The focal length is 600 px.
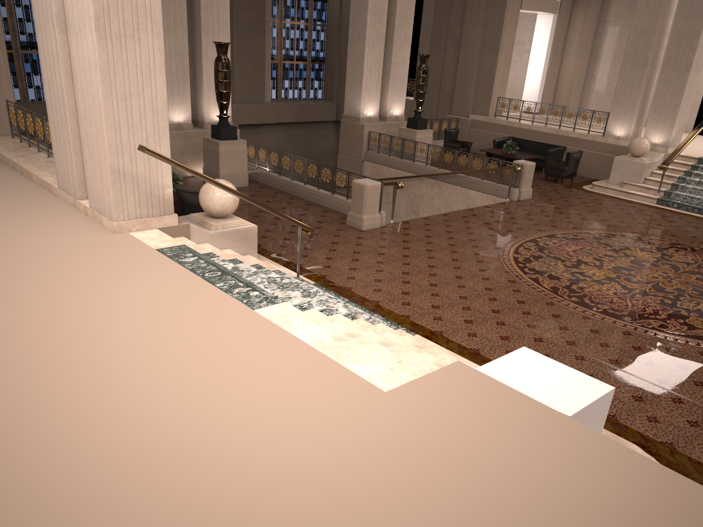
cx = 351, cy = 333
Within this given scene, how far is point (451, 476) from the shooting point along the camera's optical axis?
3.27m

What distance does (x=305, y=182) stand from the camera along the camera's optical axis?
12.4 m

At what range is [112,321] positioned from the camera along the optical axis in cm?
465

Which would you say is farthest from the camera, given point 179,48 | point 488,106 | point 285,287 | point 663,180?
point 488,106

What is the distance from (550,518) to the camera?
3.03 metres

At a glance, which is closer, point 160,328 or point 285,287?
point 160,328

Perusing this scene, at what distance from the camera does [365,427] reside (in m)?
3.63

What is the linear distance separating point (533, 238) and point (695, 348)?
434 cm

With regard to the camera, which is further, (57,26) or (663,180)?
(663,180)

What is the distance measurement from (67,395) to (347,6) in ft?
74.0

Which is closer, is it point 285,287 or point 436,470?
point 436,470

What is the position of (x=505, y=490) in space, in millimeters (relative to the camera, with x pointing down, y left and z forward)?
(835, -813, 3192)

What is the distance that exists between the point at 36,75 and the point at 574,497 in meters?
19.5

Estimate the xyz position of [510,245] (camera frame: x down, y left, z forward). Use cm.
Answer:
(-153, -277, 1055)

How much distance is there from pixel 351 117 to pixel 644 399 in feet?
42.5

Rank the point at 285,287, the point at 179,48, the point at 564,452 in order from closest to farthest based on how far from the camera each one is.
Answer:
the point at 564,452 < the point at 285,287 < the point at 179,48

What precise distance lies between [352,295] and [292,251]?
1874 mm

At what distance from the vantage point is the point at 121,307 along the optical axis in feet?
16.1

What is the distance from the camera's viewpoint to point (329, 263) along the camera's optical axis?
9.03 metres

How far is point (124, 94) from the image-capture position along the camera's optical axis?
6.09 m

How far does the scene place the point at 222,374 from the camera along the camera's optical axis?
4060 mm

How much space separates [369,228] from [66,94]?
17.8ft

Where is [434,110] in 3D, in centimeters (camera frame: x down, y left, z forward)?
(-762, -283, 2069)
